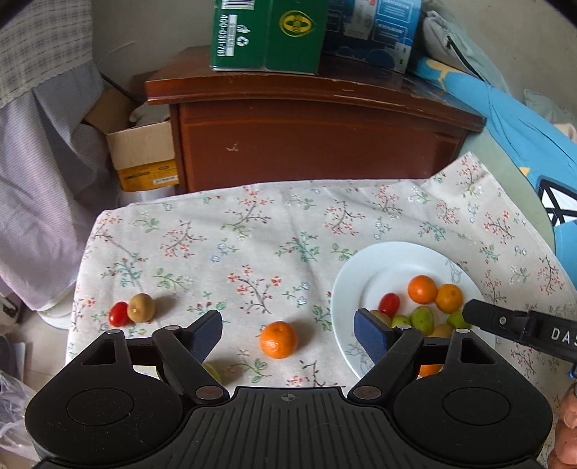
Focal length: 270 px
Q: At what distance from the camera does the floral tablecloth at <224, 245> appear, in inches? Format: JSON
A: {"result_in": 11.9}
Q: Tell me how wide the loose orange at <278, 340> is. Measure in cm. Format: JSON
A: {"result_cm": 3.3}
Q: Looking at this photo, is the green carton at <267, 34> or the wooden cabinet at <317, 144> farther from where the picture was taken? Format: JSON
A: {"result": "wooden cabinet"}
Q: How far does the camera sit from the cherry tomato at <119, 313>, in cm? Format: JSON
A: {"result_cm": 21.4}
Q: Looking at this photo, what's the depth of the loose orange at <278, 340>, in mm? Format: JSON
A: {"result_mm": 211}
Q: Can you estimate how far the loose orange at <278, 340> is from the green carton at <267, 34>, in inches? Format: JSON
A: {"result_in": 11.3}
